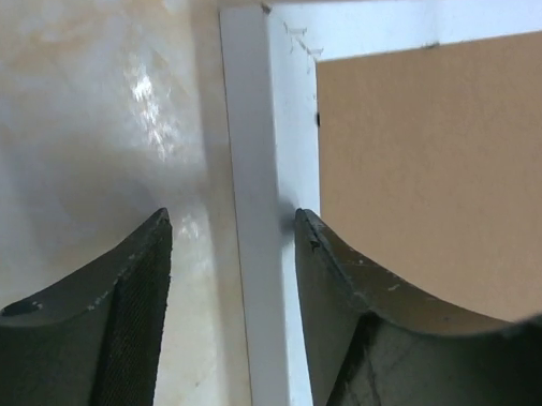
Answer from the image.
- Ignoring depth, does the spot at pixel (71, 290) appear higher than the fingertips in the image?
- no
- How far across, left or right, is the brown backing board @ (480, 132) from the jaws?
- right: 112 mm
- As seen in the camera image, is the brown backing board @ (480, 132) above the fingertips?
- yes
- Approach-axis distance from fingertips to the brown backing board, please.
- about 64 mm
